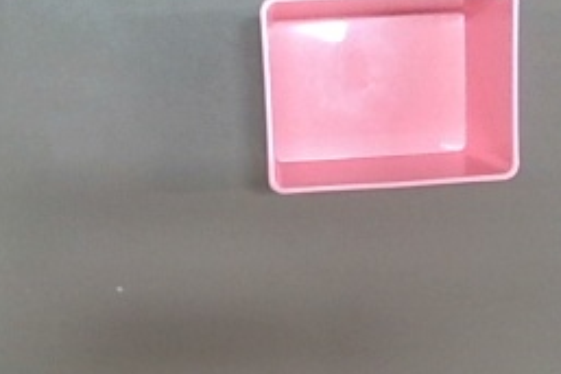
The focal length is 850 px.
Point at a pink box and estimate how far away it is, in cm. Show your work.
Position in the image: (389, 84)
Opposite edges: (267, 95), (516, 83)
Size in pixels = √((516 − 267)² + (95 − 83)²) = 249 px
Physical size ≈ 15.2 cm
Distance from the camera = focal length × physical size / size in pixels = 850 × 15.2 / 249 = 51.9 cm
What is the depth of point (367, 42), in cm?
54.0
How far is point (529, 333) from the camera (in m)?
0.580
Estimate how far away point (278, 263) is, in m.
0.562
